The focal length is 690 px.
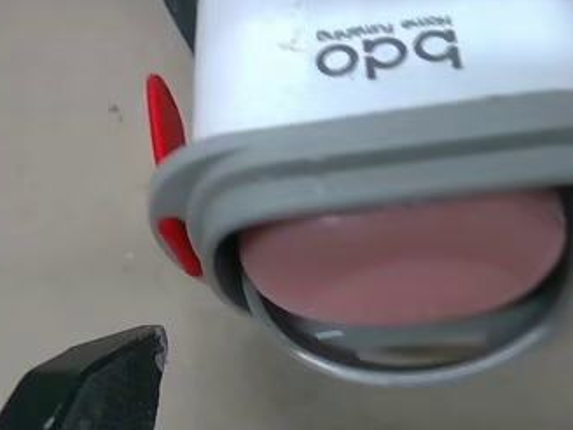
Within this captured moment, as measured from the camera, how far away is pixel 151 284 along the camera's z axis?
0.14 m

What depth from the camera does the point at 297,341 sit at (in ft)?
0.35

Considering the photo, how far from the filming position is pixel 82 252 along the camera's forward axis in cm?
14.2

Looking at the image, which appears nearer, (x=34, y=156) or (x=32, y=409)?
(x=32, y=409)

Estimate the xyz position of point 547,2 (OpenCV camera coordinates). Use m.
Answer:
(0.040, -0.033, 0.106)

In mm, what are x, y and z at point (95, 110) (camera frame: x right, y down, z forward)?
(-41, -22, 157)

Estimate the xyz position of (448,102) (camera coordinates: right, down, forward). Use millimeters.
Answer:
(22, -15, 94)

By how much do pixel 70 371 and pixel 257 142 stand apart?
39 mm

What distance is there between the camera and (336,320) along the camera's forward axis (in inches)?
3.97

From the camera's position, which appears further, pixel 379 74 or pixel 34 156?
pixel 34 156

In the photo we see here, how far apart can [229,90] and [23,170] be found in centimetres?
6.8

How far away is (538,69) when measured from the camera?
9.7 centimetres

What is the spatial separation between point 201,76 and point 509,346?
2.51 inches

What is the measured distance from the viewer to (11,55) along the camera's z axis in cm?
16.5

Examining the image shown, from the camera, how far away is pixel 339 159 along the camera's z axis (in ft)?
0.30

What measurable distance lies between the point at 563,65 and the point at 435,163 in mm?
25

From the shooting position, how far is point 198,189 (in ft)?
0.32

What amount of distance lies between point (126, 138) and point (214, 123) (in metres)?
0.06

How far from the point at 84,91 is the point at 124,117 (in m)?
0.01

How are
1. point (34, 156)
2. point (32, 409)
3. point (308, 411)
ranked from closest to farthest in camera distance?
1. point (32, 409)
2. point (308, 411)
3. point (34, 156)

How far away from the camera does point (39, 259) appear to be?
0.471 ft

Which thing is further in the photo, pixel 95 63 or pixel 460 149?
pixel 95 63

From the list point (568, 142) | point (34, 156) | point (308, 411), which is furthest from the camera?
point (34, 156)
